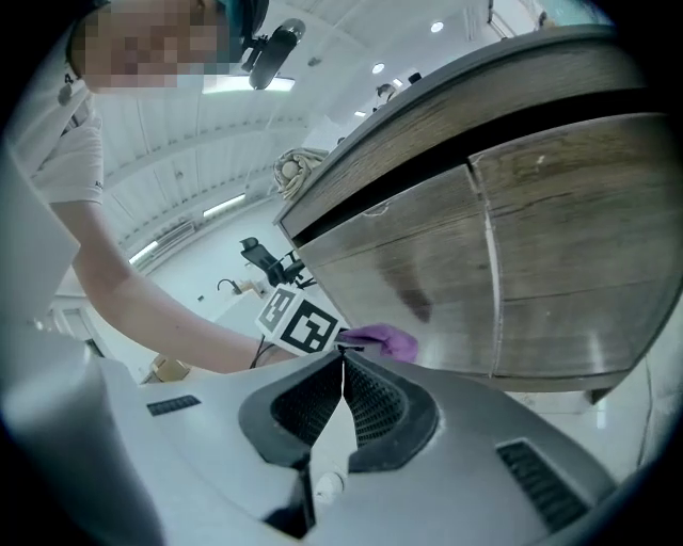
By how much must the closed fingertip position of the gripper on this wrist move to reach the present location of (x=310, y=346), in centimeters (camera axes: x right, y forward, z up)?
(-3.0, 6.0, -2.8)

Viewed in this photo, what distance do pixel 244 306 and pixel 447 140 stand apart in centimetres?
170.8

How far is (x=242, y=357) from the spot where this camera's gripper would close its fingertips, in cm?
14.3

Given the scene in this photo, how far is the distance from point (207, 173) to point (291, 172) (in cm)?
361.3

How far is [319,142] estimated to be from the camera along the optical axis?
283.2 centimetres

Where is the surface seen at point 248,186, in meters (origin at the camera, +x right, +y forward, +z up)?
(-2.346, 3.362, 2.104)

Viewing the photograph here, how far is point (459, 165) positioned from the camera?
0.13m

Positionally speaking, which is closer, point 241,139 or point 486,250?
point 486,250

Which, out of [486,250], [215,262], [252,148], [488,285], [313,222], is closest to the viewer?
[486,250]

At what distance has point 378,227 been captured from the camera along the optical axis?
23.9 centimetres

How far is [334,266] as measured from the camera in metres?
0.35

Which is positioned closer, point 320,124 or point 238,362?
point 238,362

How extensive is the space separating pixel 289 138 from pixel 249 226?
2.75m

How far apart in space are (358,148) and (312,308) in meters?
0.21

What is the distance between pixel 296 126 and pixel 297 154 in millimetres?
3523

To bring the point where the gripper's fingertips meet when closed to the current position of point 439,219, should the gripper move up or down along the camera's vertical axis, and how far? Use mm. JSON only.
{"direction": "up", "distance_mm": 119}

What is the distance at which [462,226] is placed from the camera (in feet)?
0.55

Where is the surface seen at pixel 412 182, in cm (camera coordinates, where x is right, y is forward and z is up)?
(8.4, 17.5, 10.9)

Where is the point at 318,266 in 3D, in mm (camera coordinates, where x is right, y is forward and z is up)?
(-62, 392, 14)

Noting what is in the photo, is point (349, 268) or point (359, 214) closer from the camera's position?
point (359, 214)

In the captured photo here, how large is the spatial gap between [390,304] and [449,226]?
19.6 centimetres

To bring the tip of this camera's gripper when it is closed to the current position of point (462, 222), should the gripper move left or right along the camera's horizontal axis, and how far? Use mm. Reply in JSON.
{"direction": "right", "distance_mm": 149}

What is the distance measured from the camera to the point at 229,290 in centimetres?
395.8

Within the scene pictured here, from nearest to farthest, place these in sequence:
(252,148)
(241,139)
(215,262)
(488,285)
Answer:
(488,285)
(241,139)
(252,148)
(215,262)

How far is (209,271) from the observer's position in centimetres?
367.5

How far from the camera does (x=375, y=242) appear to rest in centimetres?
25.8

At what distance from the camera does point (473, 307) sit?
215mm
